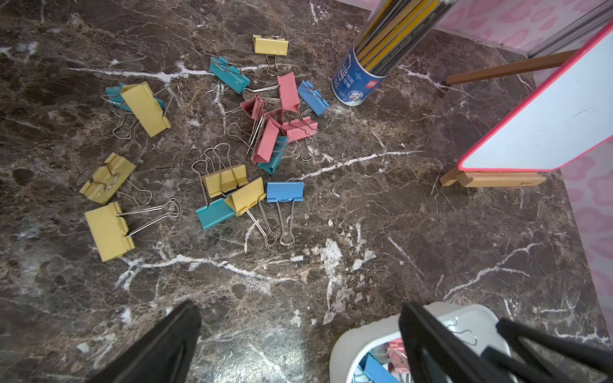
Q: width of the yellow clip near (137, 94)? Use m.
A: Something like 0.026 meters.
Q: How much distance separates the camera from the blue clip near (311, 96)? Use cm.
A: About 32.9 centimeters from the camera.
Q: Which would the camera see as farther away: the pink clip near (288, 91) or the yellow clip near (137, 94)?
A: The farther one is the pink clip.
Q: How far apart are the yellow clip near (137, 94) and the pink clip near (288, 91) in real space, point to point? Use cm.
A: Around 18.5 centimeters.
